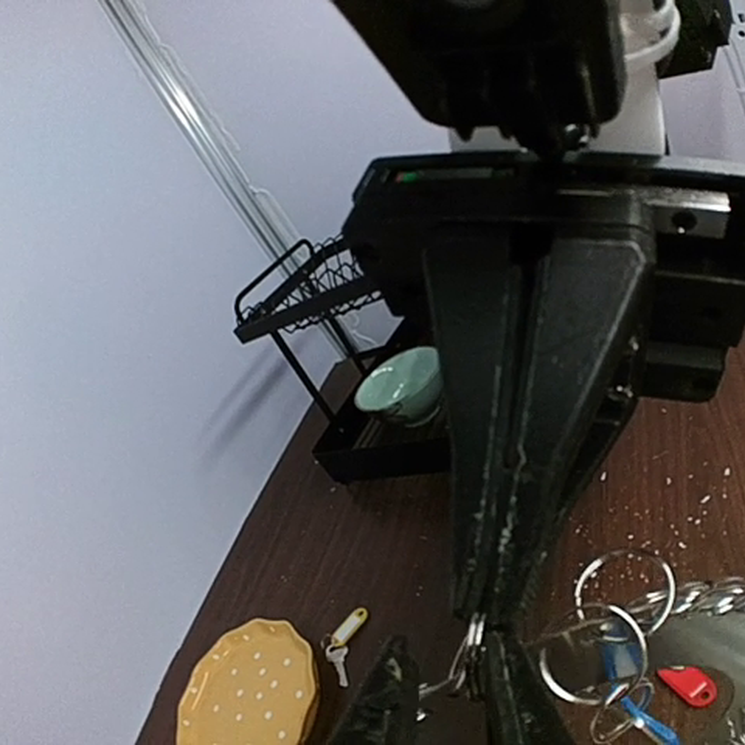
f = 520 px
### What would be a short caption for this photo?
Robot gripper above a cluttered dark wooden table

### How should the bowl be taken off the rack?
Grip it gently by the rim and lift it clear of the rack's frame before moving it away.

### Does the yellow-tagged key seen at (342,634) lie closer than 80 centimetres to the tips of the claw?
Yes

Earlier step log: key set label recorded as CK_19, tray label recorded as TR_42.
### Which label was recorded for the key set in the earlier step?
The key set's label was recorded as CK_19.

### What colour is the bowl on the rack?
Pale green

